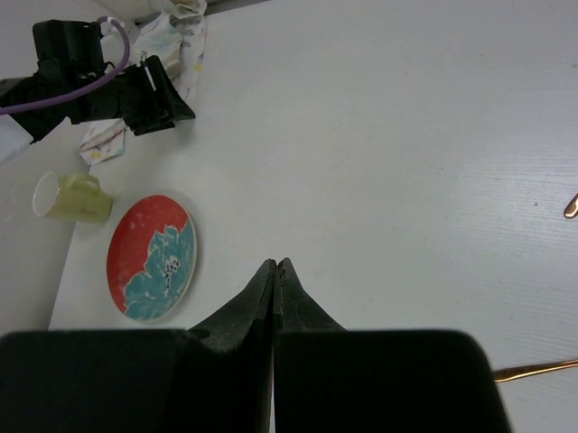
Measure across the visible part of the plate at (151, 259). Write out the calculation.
Actual size ≈ 20.9 cm
Edge pixels: (136, 319), (167, 196)
Size in pixels = √((167 - 136)² + (319 - 196)²) = 127 px
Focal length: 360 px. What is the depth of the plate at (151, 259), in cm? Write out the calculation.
Distance from the camera = focal length · actual size / size in pixels = 360 · 20.9 / 127 = 59.2 cm
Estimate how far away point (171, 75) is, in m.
0.693
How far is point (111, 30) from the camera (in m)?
0.541
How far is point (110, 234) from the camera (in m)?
0.689
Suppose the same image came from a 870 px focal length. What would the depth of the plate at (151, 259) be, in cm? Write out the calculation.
Distance from the camera = focal length · actual size / size in pixels = 870 · 20.9 / 127 = 143.2 cm
